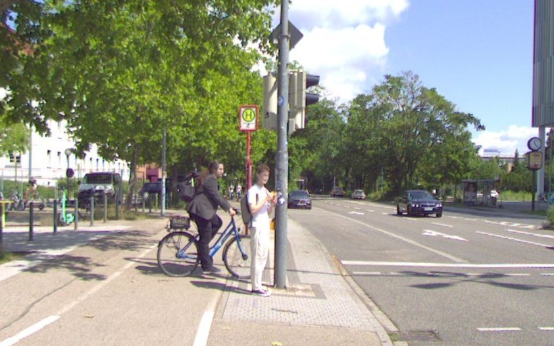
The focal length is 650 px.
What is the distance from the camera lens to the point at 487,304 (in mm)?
8894

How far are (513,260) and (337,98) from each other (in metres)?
63.2

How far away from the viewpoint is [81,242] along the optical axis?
13.3 metres

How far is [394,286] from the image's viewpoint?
10.5m

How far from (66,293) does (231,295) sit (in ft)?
7.22

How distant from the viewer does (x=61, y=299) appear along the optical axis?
7790 mm

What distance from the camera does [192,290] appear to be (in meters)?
9.03

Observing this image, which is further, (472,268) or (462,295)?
(472,268)

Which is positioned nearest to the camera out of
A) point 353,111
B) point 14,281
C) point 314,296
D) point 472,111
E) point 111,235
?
point 14,281

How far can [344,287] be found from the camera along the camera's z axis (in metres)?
10.3

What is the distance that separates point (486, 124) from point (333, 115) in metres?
18.6

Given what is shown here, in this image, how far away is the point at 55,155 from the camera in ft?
197

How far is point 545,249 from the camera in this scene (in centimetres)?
1660

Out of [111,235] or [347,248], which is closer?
[111,235]

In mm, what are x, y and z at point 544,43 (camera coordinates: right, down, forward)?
(28521, -13318, 72065)

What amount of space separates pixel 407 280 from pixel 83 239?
7069mm

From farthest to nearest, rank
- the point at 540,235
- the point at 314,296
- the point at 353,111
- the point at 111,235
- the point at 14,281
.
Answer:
1. the point at 353,111
2. the point at 540,235
3. the point at 111,235
4. the point at 314,296
5. the point at 14,281

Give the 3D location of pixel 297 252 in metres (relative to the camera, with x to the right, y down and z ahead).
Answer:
(0.42, 1.61, 13.62)

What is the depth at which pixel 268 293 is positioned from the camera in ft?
30.0

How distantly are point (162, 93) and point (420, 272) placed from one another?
39.9ft

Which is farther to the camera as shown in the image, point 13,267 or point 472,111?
point 472,111

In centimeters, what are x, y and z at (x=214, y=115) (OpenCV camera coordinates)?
(-214, -185, 2186)

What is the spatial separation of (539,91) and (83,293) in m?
72.5
